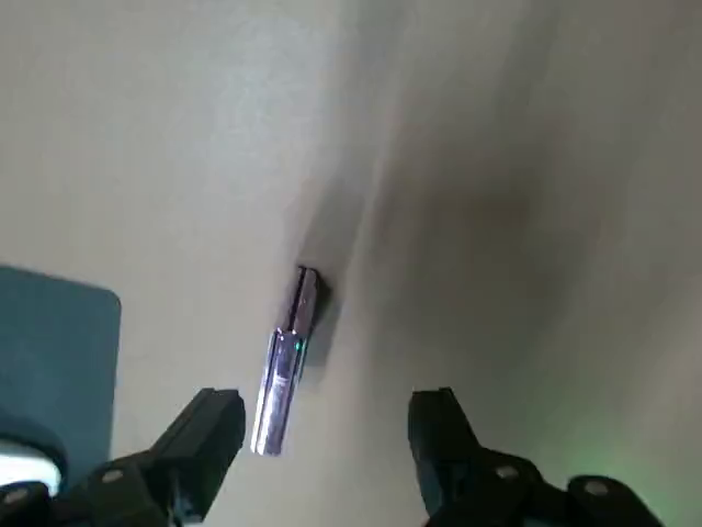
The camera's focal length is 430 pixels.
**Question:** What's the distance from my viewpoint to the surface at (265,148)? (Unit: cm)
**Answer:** Depth: 24.3 cm.

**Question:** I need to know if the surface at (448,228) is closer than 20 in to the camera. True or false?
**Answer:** true

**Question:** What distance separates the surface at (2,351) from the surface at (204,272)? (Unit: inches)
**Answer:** roughly 6.3 in

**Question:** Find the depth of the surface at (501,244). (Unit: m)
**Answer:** 0.263 m, roughly.

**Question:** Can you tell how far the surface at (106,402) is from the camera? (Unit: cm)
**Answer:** Around 30.7 cm.

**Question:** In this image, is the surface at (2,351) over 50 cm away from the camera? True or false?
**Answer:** false

